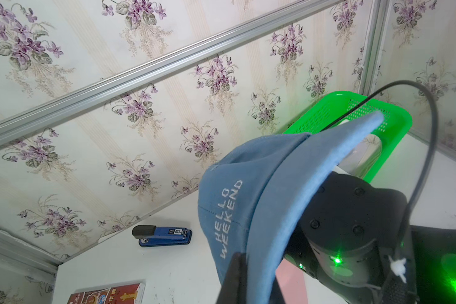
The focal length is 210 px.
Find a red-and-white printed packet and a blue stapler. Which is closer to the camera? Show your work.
Red-and-white printed packet: pixel (122, 297), depth ≈ 49.9 cm
Blue stapler: pixel (151, 235), depth ≈ 55.8 cm
Comparison: 49.9 < 55.8
Answer: red-and-white printed packet
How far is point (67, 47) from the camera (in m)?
0.406
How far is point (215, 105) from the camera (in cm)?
61.6
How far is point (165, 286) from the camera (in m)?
0.512
